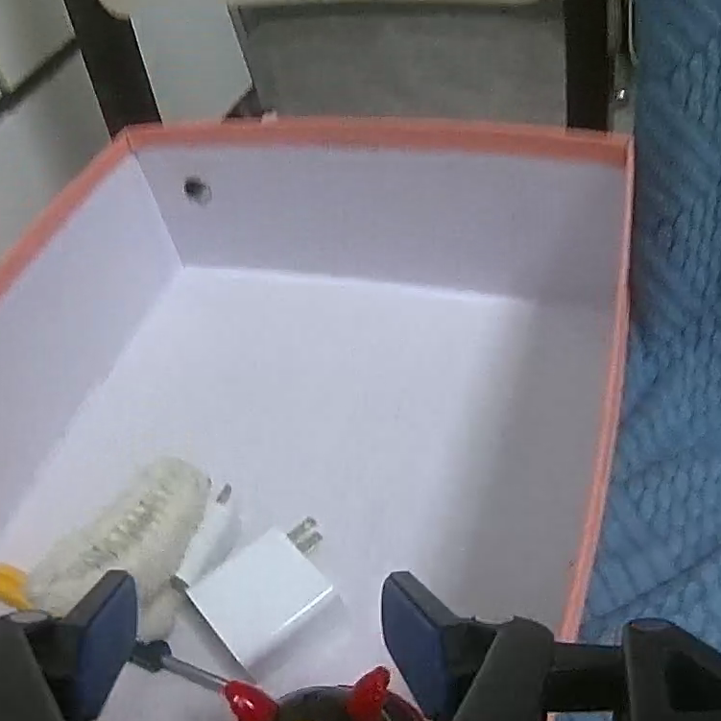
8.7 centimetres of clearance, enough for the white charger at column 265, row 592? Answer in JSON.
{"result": true}
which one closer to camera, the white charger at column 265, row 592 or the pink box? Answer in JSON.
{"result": "white charger"}
